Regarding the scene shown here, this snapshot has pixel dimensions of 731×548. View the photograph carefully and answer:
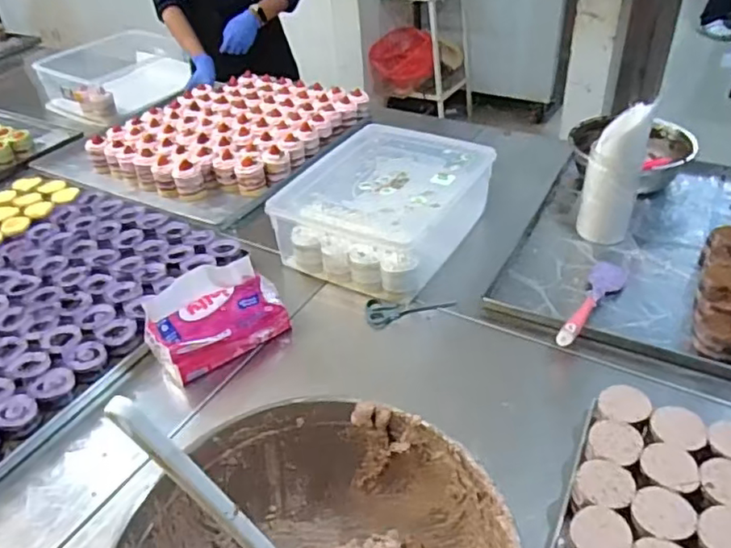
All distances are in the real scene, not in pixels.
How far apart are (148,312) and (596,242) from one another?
0.753 metres

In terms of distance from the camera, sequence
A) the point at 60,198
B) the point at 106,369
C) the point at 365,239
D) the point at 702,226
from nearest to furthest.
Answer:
the point at 106,369 < the point at 365,239 < the point at 702,226 < the point at 60,198

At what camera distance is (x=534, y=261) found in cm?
103.1

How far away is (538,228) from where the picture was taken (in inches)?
43.67

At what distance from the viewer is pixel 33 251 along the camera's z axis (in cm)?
108.2

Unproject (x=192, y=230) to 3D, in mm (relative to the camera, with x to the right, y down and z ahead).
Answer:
(-318, -81, 1106)

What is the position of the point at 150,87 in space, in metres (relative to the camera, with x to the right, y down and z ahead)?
(-0.607, -0.528, 1.697)

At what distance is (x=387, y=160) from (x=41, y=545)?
2.569 feet

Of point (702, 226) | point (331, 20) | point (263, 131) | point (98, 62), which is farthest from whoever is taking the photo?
point (331, 20)

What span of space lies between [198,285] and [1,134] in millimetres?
943

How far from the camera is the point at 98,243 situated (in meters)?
1.092

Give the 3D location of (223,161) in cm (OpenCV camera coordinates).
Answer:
(-29.9, -23.8, 127.0)

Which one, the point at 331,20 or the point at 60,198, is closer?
the point at 60,198

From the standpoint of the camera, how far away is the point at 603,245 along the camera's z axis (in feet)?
3.467

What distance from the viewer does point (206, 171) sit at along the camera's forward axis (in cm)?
128.1

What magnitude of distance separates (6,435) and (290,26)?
236.5 centimetres

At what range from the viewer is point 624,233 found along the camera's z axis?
1.037 m

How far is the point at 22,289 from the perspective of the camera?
1.002 metres

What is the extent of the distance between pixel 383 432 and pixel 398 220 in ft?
1.386

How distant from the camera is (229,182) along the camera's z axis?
1.282 m

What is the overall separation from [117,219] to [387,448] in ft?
2.576

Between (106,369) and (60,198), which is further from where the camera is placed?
(60,198)
